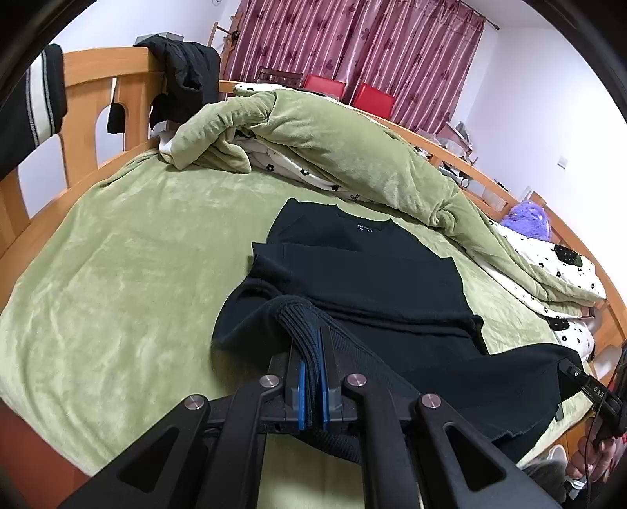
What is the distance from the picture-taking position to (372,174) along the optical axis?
0.623 meters

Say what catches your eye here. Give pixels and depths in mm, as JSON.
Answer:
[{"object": "dark navy knitted sweater", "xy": [364, 274], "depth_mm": 426}, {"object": "fuzzy green bed blanket", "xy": [129, 250], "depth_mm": 339}]

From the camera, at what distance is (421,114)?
1.857m

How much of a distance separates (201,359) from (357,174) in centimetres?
58.5

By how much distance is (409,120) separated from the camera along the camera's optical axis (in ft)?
6.308

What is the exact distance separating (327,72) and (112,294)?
2320mm

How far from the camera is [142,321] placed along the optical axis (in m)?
0.266

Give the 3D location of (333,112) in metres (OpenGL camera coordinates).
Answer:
(0.068, 0.457, -0.576)

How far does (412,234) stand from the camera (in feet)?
2.071

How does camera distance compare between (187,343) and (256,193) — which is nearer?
(187,343)

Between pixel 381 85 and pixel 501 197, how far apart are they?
151.4 centimetres

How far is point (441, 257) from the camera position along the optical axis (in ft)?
2.097

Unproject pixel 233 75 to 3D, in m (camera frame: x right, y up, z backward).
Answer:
(-0.720, 1.861, -1.619)

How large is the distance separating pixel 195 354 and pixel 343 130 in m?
0.630

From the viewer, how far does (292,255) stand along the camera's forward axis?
0.402 metres

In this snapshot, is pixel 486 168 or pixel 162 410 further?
pixel 486 168

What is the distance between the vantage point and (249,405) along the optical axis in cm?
6.5

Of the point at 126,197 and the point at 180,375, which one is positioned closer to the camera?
the point at 180,375
